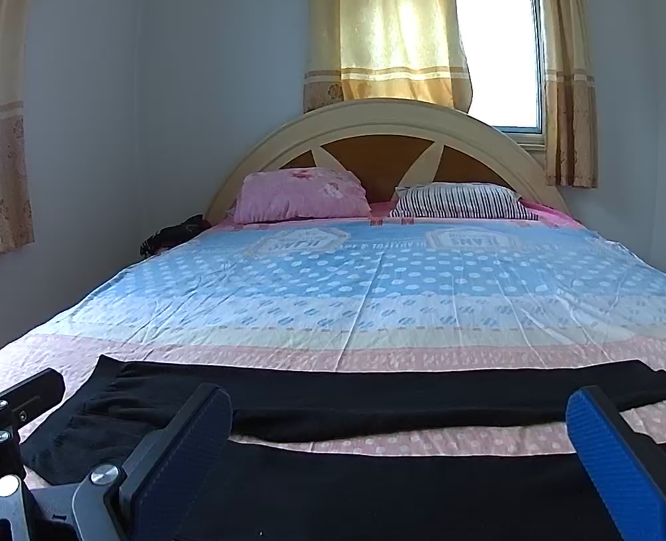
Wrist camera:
From where this photo was taken, how far away is the surface at (184,231) in meters? Return JSON.
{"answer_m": 1.97}
What's the length of the vector from the surface at (396,449) to the surface at (184,231) in meters? Return JSON.
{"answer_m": 1.83}
In this image, which is closer: the surface at (466,36) or the surface at (477,385)? Return JSON.
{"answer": "surface at (477,385)"}
what depth is the surface at (449,134) at
Use meters. Return JSON.
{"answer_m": 1.87}
The surface at (315,160) is how far from the camera in meters? Return JSON.
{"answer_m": 2.03}
Does the surface at (396,449) sit beyond the 0.9m mark from the camera? Return JSON.
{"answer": false}
is the surface at (604,225) further away than 1m from cam
Return JSON.
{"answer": true}
